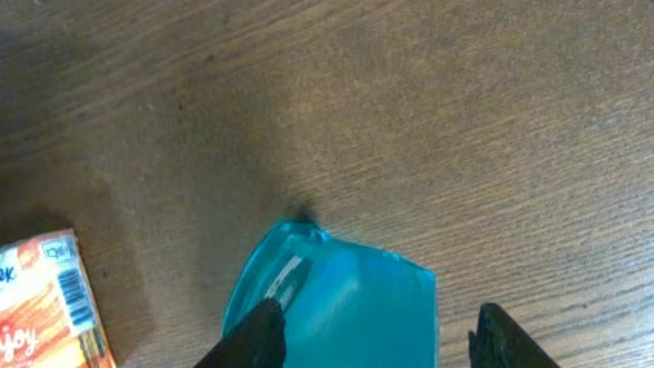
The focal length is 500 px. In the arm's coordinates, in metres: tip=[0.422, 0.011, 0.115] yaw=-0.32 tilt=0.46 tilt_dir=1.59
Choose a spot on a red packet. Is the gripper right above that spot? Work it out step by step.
Red packet: at (23, 299)
Where the gripper would land: (425, 223)
Offset right in the picture ≈ -0.179 m
Offset up in the picture ≈ -0.036 m
Picture right, in the arm's axes = (cos(yaw), sin(yaw)) = (cos(-0.32), sin(-0.32)) = (0.949, -0.315)
Picture up, in the arm's axes = (-sin(yaw), cos(yaw)) = (0.315, 0.949)
Move = offset right * picture right + offset up * picture up = -0.179 * (0.949, -0.315) + (-0.036) * (0.315, 0.949) = (-0.181, 0.022) m
Target = tip + move = (0.422, 0.011) + (-0.181, 0.022) = (0.241, 0.033) m
Distance to move = sqrt((-0.181)^2 + 0.022^2) = 0.182 m
Lined up (within 0.02 m)? 0.182 >= 0.02, so no
